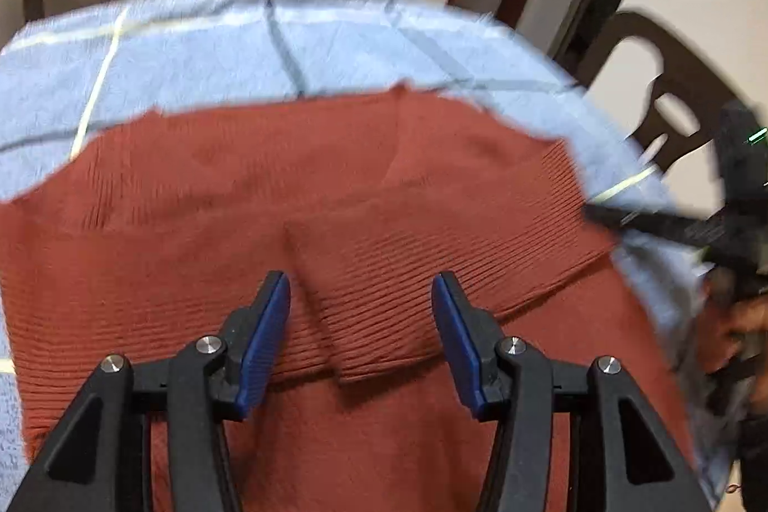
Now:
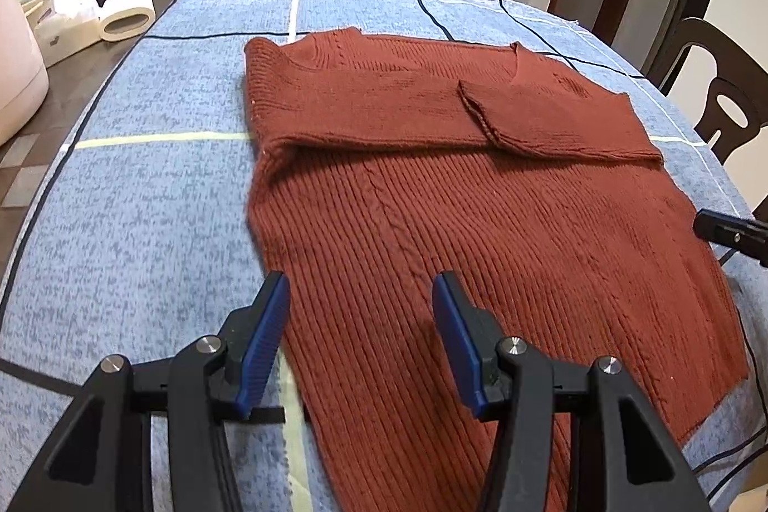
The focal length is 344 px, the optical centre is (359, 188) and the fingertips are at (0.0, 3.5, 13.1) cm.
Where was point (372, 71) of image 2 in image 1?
[153, 225]
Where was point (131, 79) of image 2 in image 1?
out of view
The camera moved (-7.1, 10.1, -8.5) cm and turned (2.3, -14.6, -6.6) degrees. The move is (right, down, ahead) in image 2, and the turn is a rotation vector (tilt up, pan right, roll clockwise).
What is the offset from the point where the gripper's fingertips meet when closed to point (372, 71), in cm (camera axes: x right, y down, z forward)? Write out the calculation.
Same point in image 1: (153, 225)
Lens distortion: noticeable, but triangulation still works here
With the camera's turn undone = (153, 225) rotated by (-2.3, 14.6, 6.6) degrees = (254, 218)
Parallax in y = 218 - 71 = 147 px
Pixels from centre = 218 - 188 = 30 px
Depth = (focal length * move down - pixels from centre * move ahead) / parallax = (344 * 10.1 - 30 * (-8.5)) / 147 = (3474.4 - (-255)) / 147 = 3729.4 / 147 = 25.4 cm
Right of the camera ~ 1.0 cm
Down from the camera ~ -9.0 cm
Offset = (right, down, depth) - fingertips = (1.0, -9.0, 25.4) - (0.0, 3.5, 13.1) = (1.0, -12.5, 12.3) cm
Is that point where the fingertips would close? no
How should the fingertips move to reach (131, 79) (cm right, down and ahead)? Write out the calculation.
Same point in image 1: out of view, so can't triangulate
Depth ~ 23.1 cm
Right of the camera ~ -19.0 cm
Down from the camera ~ -9.1 cm
Offset = (right, down, depth) - fingertips = (-19.0, -9.1, 23.1) - (0.0, 3.5, 13.1) = (-19.0, -12.6, 10.0) cm
Is that point where the fingertips would close? no
